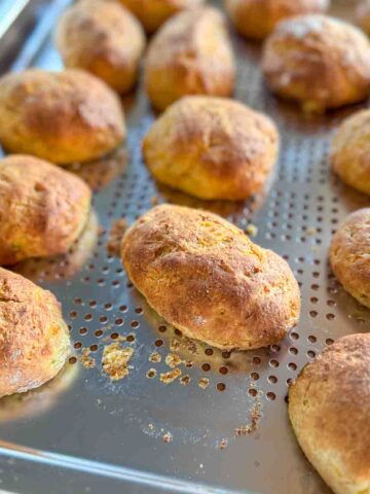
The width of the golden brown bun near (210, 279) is 55 millimetres.
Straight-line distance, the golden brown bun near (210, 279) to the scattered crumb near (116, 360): 60 millimetres.
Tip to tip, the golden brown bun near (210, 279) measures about 90 millimetres.
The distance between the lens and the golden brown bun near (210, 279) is 378 millimetres.
